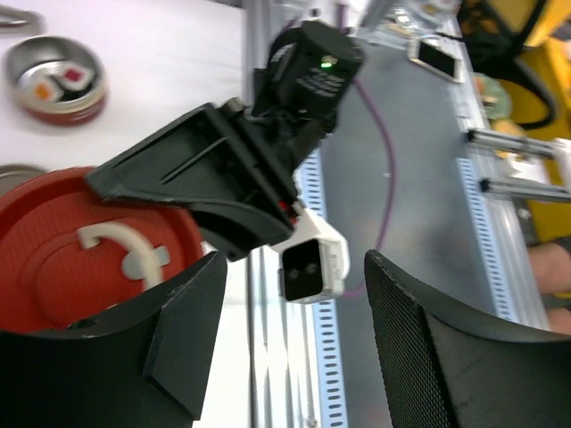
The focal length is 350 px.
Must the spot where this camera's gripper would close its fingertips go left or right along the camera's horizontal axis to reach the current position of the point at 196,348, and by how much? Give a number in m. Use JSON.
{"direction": "left", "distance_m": 0.030}

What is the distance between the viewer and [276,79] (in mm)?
274

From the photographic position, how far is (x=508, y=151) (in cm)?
81.3

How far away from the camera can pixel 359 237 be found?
1.960 feet

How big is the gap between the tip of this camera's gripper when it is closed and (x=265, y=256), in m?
0.381

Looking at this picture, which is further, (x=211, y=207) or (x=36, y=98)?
(x=36, y=98)

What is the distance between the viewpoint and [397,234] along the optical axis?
629 millimetres

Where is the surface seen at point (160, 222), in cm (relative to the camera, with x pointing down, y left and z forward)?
(0.5, 7.5, 20.2)

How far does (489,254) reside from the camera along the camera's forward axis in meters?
0.695

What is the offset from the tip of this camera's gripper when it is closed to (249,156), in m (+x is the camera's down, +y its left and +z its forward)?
(-0.057, 0.027, 0.075)

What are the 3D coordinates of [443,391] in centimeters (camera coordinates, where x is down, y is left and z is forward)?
(3.5, -3.1, 6.8)

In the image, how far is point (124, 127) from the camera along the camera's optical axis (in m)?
0.517

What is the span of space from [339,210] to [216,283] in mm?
485

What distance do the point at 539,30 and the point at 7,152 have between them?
3.907 ft

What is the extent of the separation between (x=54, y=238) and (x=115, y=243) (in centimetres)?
2.8

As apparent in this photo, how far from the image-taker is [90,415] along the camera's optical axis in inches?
2.37

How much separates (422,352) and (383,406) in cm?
50.6

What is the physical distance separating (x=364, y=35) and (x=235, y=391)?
776mm

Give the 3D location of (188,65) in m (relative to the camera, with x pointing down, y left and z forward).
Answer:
(-0.258, 0.175, 0.600)

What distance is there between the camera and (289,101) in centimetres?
27.3

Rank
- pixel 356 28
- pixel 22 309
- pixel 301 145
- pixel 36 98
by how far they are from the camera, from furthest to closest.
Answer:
pixel 356 28 → pixel 36 98 → pixel 301 145 → pixel 22 309

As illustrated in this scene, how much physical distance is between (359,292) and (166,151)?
43.7cm

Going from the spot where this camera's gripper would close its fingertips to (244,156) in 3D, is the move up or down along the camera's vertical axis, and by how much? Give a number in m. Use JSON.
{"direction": "up", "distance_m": 0.056}

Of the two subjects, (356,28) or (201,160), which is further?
(356,28)

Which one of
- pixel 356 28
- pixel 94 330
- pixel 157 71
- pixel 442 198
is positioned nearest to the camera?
pixel 94 330

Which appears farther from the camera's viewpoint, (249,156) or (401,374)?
(249,156)

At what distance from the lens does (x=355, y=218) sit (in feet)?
1.998
